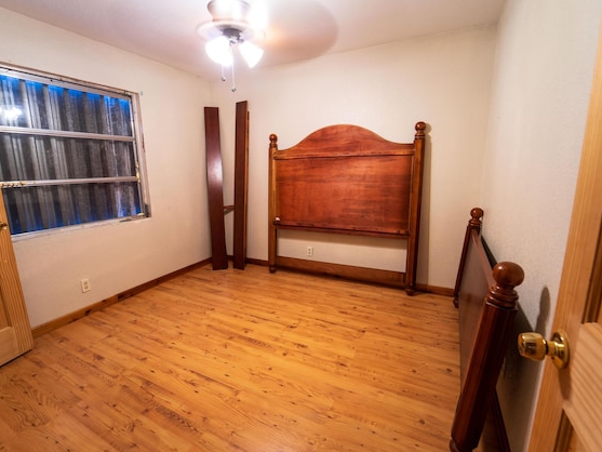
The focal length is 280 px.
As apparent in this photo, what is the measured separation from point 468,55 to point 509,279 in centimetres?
238

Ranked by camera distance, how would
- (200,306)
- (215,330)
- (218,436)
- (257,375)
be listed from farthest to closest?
(200,306), (215,330), (257,375), (218,436)

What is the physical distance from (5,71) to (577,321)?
3.19 m

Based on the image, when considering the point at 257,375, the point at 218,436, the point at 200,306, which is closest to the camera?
the point at 218,436

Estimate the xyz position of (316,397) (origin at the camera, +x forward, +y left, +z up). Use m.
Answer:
(1.60, -0.08, -0.96)

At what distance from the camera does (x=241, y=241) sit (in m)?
3.64

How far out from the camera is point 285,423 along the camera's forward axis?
4.70 feet

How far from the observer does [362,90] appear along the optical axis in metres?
2.87

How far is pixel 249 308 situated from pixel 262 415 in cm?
119

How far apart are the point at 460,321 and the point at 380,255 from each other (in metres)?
1.10

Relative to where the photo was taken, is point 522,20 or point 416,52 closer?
point 522,20

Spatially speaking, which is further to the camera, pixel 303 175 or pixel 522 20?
pixel 303 175

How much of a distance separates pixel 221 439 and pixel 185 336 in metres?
0.97

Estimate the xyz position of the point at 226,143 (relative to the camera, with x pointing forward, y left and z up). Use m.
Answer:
(3.65, 0.98, 1.07)

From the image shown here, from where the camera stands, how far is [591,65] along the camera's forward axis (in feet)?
2.59

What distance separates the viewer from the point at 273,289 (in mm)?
3040

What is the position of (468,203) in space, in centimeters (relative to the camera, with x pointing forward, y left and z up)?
(268, -153, 20)

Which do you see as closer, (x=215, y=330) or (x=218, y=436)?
(x=218, y=436)

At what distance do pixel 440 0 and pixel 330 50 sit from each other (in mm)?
1066

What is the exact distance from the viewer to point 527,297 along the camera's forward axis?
3.77 ft

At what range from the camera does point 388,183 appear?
2815mm

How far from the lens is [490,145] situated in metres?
2.35

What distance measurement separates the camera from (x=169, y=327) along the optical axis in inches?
89.9
